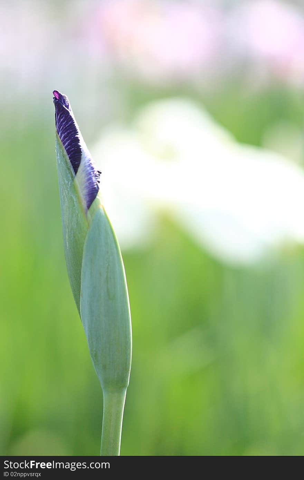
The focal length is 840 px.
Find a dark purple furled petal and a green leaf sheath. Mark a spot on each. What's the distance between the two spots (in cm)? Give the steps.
Dark purple furled petal: pixel (76, 147), depth ≈ 27.0 cm
Green leaf sheath: pixel (106, 305), depth ≈ 27.3 cm
Difference in the image plane ≈ 5.1 cm
Depth difference = 27.3 − 27.0 = 0.3 cm
Straight-line distance = √(difference in the image plane² + depth difference²) = √(5.1² + 0.3²) = 5.1 cm
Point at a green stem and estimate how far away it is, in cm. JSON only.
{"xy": [112, 422], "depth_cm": 26.1}
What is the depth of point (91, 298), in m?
0.274
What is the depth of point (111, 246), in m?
0.271
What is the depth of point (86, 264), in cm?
27.4
